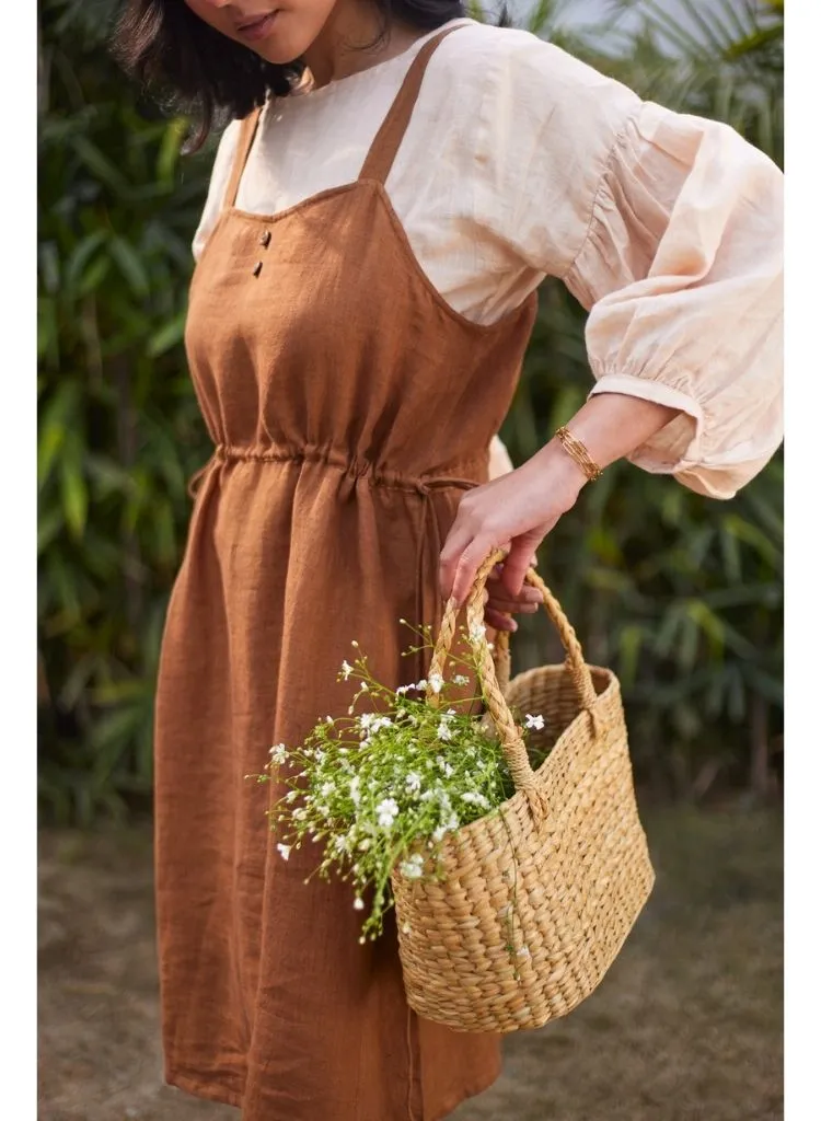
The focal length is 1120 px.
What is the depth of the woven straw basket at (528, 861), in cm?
80.9
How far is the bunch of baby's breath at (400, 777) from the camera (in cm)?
77.4
